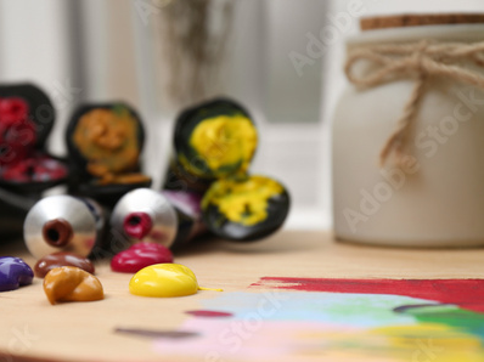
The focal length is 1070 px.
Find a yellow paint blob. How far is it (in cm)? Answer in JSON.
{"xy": [165, 282], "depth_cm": 33.7}
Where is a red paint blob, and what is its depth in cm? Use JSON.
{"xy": [140, 258], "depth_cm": 38.2}
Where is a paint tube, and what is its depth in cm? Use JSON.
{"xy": [155, 218], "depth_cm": 39.9}
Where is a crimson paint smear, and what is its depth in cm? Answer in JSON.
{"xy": [208, 314], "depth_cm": 31.2}
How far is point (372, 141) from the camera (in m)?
0.418
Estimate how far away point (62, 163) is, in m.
0.457
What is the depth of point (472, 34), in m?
0.405
